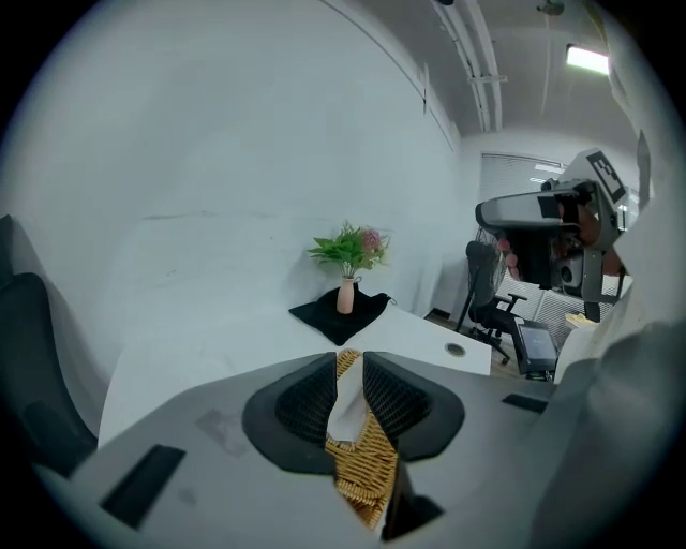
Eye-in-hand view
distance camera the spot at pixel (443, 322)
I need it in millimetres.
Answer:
2008 mm
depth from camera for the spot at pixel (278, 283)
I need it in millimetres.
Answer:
486 mm
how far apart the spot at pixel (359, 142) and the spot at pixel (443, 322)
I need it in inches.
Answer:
90.8 in
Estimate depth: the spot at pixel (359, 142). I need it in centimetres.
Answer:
54.2 cm
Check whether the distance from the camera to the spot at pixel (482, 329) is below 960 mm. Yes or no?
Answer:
no
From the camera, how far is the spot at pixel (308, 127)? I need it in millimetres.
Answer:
393 mm
